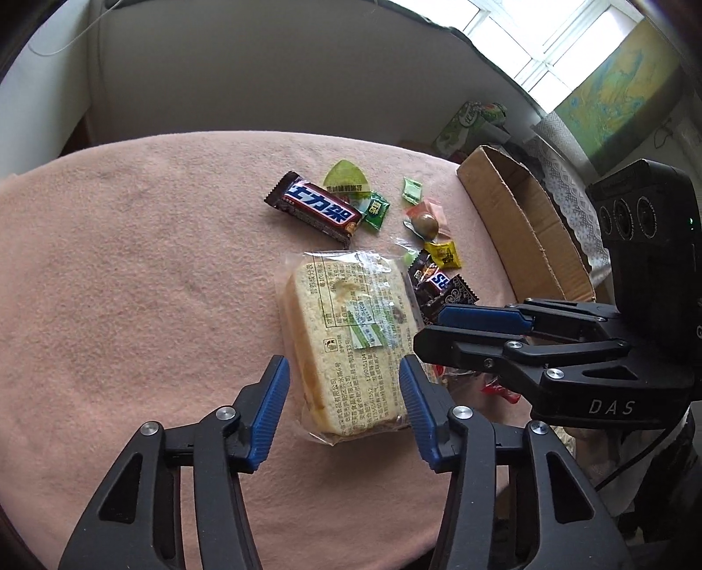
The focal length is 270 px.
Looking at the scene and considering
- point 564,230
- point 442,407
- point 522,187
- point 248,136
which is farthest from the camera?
point 522,187

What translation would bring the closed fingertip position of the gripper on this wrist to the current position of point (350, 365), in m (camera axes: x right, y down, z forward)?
(0.003, 0.004, 0.008)

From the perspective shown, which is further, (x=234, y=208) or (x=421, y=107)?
(x=421, y=107)

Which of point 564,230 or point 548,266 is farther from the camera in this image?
point 564,230

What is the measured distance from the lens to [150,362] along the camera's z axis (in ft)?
0.410

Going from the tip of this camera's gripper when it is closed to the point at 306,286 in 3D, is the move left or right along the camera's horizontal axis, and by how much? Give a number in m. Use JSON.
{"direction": "left", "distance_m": 0.021}

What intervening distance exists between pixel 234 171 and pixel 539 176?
3.977 ft

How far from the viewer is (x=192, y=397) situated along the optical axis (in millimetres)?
128

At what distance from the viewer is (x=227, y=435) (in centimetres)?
6.8

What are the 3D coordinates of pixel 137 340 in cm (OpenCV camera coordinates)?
(-12.7, 2.9, 12.6)

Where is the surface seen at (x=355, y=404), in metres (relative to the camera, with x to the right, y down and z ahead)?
(0.005, 0.059, 0.131)

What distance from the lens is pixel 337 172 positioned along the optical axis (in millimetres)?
209

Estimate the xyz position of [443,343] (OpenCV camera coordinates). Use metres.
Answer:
(0.047, 0.025, 0.122)

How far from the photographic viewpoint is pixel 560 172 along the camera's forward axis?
839 millimetres

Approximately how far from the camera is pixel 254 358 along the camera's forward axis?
153 millimetres

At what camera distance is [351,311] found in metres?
0.149

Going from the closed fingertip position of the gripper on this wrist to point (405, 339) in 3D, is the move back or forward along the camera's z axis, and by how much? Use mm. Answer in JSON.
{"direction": "forward", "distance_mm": 28}

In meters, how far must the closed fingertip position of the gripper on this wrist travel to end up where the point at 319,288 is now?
0.043

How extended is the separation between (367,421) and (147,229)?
7.61 inches

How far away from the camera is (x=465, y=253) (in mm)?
276

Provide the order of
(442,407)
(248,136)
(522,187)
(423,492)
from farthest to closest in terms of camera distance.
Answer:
(522,187) > (248,136) > (423,492) > (442,407)

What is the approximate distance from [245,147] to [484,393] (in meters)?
0.317

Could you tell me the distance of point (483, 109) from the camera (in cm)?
65.8

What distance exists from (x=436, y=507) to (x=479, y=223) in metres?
0.323

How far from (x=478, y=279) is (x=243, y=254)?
0.234 metres

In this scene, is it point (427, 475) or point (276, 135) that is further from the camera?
point (276, 135)
